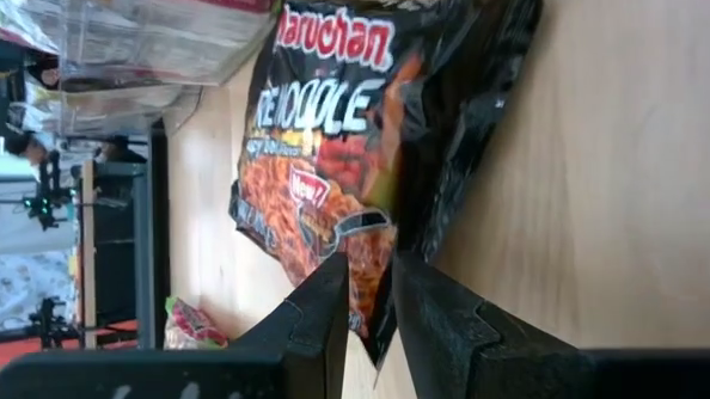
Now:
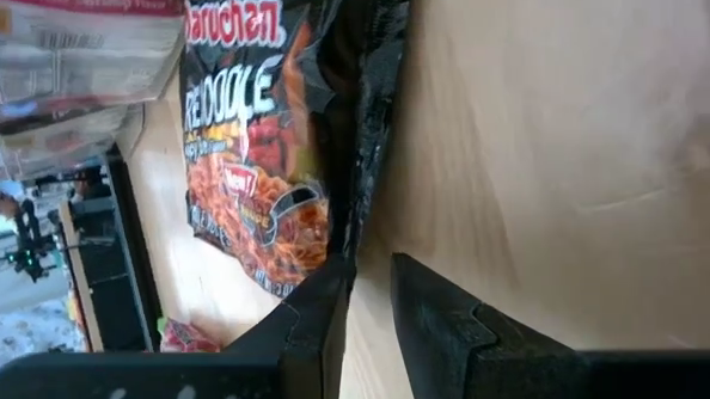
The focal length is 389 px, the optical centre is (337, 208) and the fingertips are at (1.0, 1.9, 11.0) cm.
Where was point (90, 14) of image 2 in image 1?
out of view
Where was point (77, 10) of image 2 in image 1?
out of view
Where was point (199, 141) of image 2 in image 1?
[266, 140]
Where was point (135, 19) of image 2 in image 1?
[225, 10]
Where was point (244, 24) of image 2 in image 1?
[347, 41]
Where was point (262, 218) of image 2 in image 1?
[324, 231]
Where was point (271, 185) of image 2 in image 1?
[343, 202]
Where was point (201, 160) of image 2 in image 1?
[263, 158]
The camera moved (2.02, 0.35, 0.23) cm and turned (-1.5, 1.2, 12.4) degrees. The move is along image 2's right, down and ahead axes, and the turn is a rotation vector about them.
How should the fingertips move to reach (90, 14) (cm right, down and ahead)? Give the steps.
Same point in image 1: out of view, so can't triangulate
Depth ≈ 19.5 cm
Right of the camera ≈ -12.6 cm
Down from the camera ≈ -9.9 cm
From the fingertips = (right, down, depth) - fingertips = (-12.6, -9.9, 19.5) - (1.0, 1.9, 11.0) = (-13.6, -11.8, 8.5) cm
Is that point where the fingertips would close? no
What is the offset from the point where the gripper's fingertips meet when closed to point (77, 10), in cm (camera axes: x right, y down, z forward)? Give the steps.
Same point in image 1: out of view, so can't triangulate
Depth ≈ 19.0 cm
Right of the camera ≈ -13.0 cm
Down from the camera ≈ -9.9 cm
From the fingertips = (right, down, depth) - fingertips = (-13.0, -9.9, 19.0) - (1.0, 1.9, 11.0) = (-14.0, -11.8, 8.0) cm
Is that point where the fingertips would close? no
